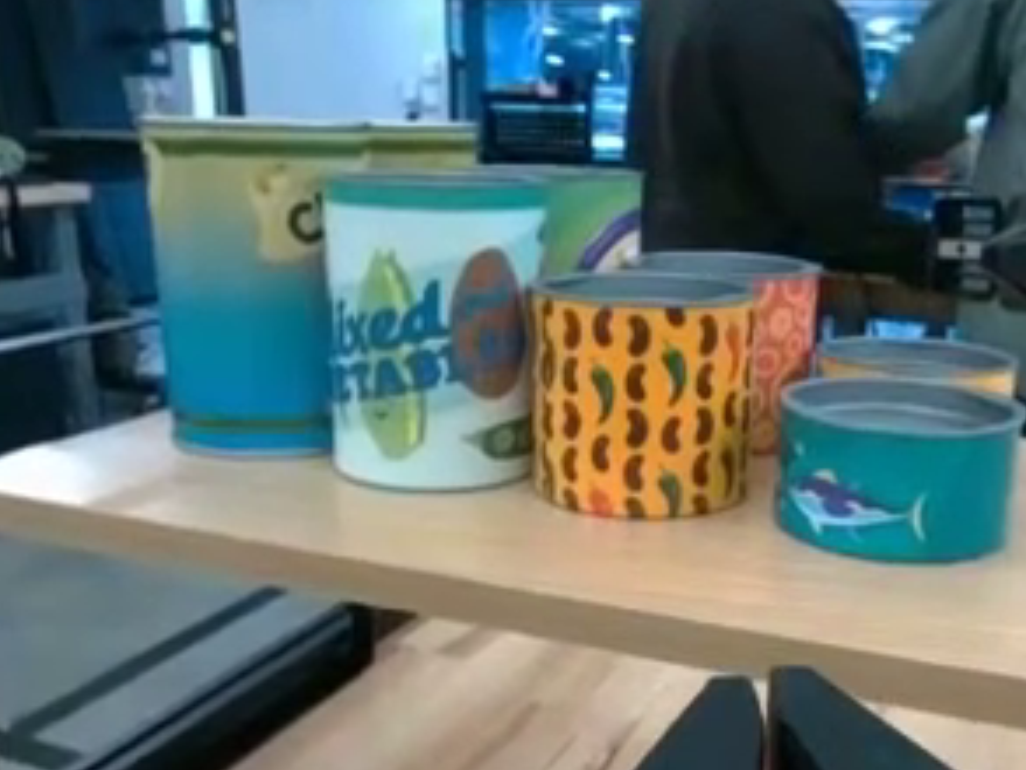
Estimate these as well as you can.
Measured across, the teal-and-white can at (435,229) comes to 0.05 m.
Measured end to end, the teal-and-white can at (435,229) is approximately 0.09 m.
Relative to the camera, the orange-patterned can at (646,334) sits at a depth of 0.29 m.
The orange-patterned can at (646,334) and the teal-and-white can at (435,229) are 0.06 m apart.
